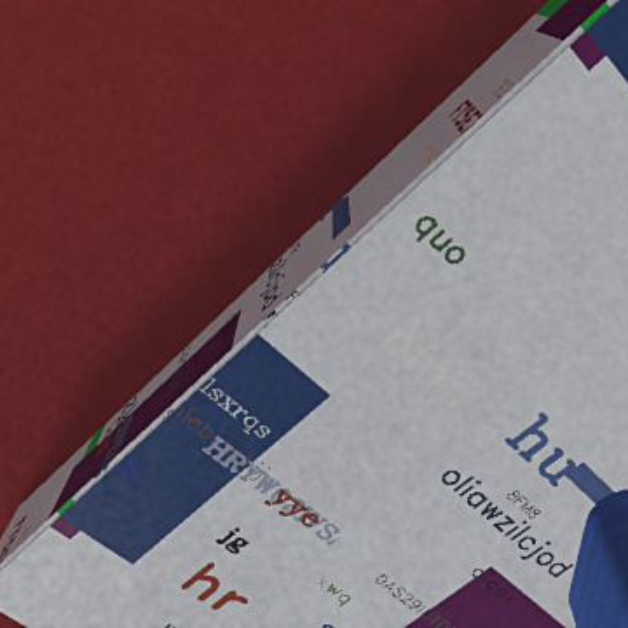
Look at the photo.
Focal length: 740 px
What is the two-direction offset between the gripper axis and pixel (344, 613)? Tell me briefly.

Move the gripper 0.8 centimetres to the right and 7.8 centimetres down.

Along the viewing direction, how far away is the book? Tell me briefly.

Its depth is about 14.6 centimetres.

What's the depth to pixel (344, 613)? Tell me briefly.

About 17.5 centimetres from the camera.

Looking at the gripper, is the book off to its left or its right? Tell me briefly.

right

